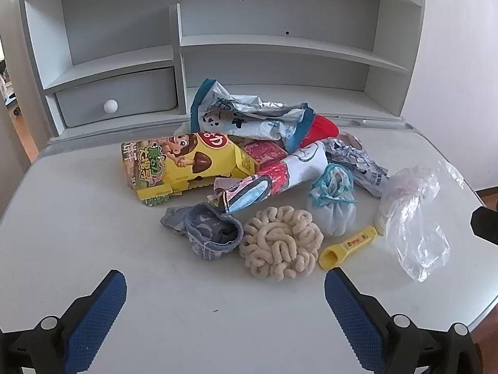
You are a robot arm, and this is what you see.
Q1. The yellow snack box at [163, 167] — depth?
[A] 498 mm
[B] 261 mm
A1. [B]

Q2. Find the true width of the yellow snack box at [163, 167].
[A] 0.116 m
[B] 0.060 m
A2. [B]

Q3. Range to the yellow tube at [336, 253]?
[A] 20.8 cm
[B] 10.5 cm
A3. [A]

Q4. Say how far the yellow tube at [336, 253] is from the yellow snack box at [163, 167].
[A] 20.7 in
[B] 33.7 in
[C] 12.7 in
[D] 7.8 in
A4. [D]

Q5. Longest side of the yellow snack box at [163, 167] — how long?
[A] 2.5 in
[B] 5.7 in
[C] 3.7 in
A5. [B]

